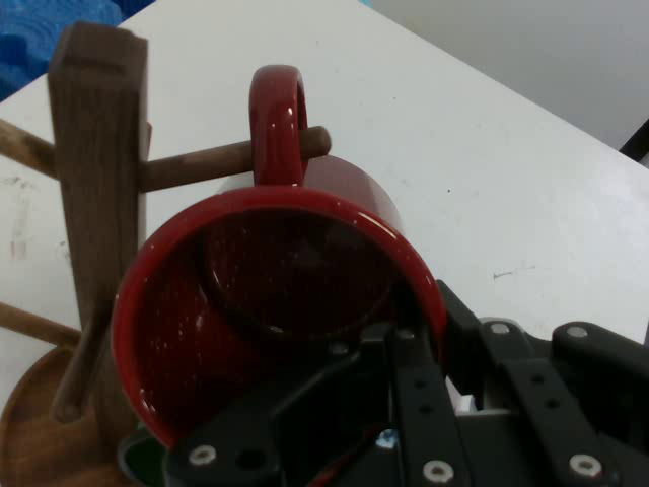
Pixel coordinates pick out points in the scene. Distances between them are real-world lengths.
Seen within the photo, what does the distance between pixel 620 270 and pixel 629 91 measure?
0.302 m

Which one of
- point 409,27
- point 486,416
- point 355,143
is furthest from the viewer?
point 409,27

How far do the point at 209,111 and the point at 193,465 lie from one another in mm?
522

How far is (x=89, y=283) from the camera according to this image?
0.227m

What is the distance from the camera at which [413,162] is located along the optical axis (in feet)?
2.072

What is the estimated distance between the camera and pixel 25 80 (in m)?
0.612

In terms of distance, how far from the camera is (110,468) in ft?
1.231

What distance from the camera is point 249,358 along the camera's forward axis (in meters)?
0.226

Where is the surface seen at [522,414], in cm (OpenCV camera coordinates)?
(3.6, 3.1, 11.2)

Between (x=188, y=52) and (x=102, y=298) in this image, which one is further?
(x=188, y=52)

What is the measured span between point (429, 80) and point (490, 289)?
274 millimetres

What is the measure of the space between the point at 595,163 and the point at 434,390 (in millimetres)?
672

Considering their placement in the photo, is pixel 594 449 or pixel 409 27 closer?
pixel 594 449

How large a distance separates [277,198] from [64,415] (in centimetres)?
10.3

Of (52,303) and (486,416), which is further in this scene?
(52,303)

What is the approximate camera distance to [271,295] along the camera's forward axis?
23.5cm

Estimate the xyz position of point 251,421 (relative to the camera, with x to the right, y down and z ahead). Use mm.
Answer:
(-14, 35, 119)

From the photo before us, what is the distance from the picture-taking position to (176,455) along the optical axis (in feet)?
0.360

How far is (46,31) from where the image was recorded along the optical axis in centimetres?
62.0

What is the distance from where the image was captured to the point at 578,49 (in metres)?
0.774

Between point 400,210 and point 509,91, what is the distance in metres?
0.260

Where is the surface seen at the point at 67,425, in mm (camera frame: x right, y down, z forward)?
(-160, 114, 385)

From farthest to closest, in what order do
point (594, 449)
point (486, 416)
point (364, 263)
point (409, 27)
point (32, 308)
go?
1. point (409, 27)
2. point (32, 308)
3. point (364, 263)
4. point (486, 416)
5. point (594, 449)
